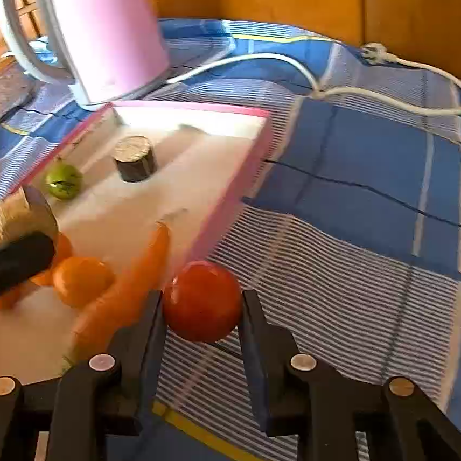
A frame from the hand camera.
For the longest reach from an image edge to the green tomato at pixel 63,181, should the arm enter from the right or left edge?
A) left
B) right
B) right
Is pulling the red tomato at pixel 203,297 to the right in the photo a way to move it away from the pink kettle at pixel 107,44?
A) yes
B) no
A) yes
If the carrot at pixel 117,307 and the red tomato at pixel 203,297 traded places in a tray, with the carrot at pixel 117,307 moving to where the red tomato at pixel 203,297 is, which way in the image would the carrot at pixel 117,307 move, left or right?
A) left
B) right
B) right
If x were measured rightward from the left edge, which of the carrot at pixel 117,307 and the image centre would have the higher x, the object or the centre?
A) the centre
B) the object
A) the centre
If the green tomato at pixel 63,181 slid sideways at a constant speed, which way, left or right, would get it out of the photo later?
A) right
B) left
A) right
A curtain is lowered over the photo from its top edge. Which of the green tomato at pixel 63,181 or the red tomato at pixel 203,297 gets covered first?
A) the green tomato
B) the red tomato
A) the green tomato
